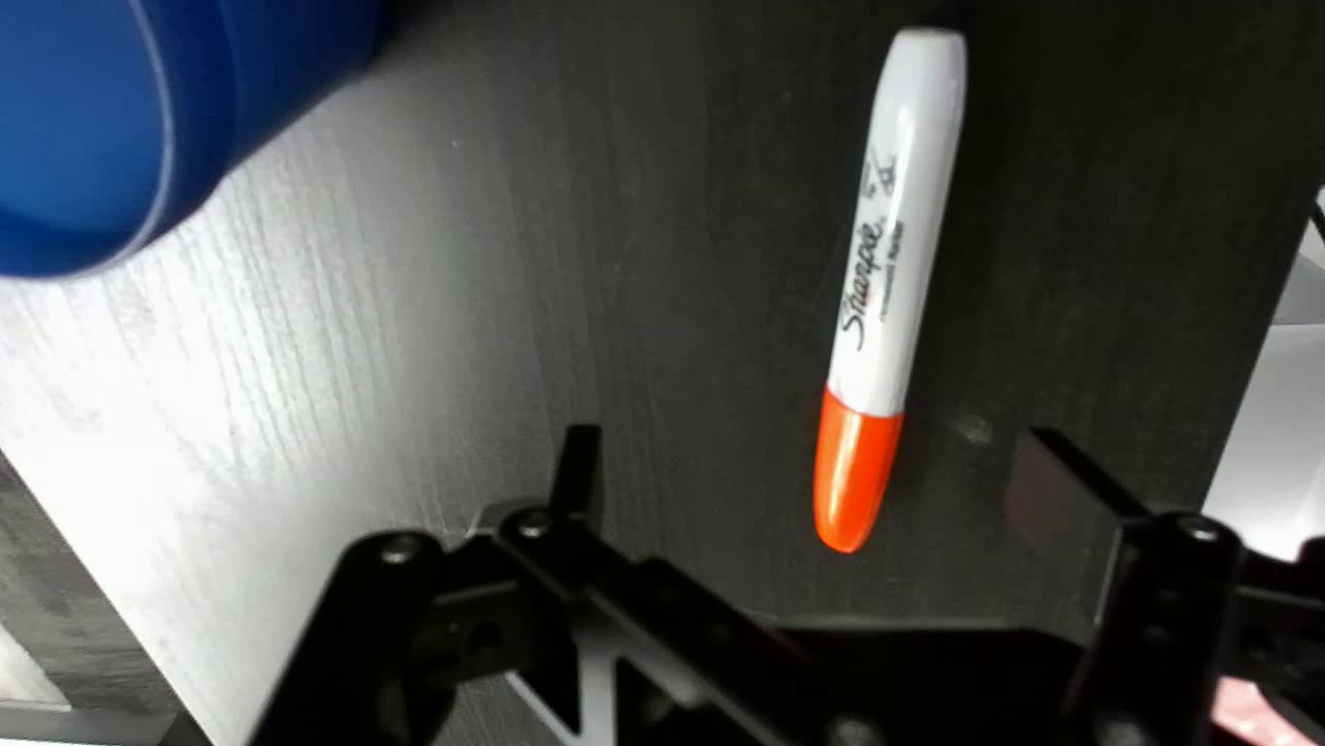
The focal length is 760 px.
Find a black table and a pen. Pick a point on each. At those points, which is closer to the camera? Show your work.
Black table: pixel (663, 310), depth ≈ 20.4 cm
Pen: pixel (894, 238), depth ≈ 16.6 cm
Compare the depths: 16.6 < 20.4
Answer: pen
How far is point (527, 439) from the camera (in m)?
0.235
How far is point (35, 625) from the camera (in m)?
1.954
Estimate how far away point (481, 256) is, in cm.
20.3
